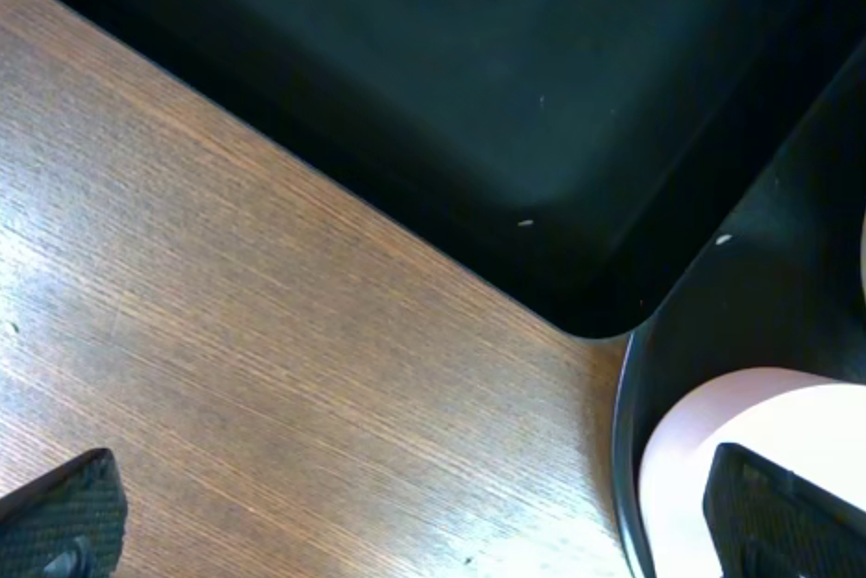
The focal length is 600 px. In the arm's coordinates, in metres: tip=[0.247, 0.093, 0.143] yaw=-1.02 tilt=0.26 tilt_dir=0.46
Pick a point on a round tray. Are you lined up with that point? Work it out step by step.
Round tray: at (761, 310)
Spot straight below the gripper: (409, 276)
Offset right in the picture ≈ 0.150 m
Offset up in the picture ≈ -0.014 m
Picture right, in the arm's axes = (cos(yaw), sin(yaw)) = (cos(-1.02), sin(-1.02)) = (0.523, -0.852)
Picture up, in the arm's axes = (-sin(yaw), cos(yaw)) = (0.852, 0.523)
Move = offset right * picture right + offset up * picture up = 0.150 * (0.523, -0.852) + (-0.014) * (0.852, 0.523) = (0.067, -0.135) m
Goal = tip + move = (0.247, 0.093) + (0.067, -0.135) = (0.314, -0.042) m
Length of the move = sqrt(0.067^2 + (-0.135)^2) = 0.151 m
Lined up (within 0.02 m)? 0.151 >= 0.02, so no
